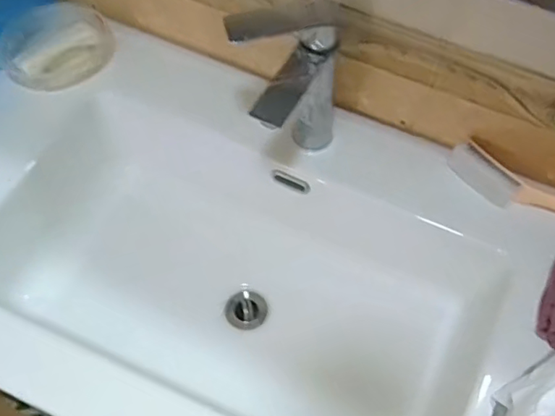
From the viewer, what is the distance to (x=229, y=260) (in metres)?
0.76

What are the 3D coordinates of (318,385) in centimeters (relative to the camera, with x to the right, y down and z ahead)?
(5.7, 25.1, 71.9)

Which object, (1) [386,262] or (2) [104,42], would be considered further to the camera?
(2) [104,42]

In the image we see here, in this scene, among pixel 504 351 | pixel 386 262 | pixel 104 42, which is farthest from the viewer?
pixel 104 42

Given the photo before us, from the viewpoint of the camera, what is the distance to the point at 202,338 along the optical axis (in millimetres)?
740

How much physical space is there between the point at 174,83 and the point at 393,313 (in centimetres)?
42.6

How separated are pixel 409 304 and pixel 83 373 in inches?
15.88

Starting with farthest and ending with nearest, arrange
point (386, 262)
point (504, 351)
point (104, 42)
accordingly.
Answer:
point (104, 42) > point (386, 262) > point (504, 351)

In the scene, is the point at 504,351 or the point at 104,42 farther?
the point at 104,42

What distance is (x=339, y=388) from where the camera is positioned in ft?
2.33

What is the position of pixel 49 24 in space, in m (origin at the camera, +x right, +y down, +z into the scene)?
(-0.291, -0.226, 0.761)

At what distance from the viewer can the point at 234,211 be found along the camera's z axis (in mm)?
760

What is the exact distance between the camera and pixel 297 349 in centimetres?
73.7

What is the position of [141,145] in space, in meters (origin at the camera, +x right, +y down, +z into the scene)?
(-0.178, -0.075, 0.748)

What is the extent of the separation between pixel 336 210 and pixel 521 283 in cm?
25.2

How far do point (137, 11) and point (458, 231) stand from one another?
1.699ft

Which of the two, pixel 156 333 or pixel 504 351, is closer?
pixel 504 351

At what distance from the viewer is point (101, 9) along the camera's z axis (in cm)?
82.2

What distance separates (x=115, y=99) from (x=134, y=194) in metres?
0.13

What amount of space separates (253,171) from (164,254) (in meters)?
0.17

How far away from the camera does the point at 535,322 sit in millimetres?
591

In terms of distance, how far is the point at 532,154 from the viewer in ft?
2.20

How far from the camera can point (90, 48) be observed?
2.548 feet
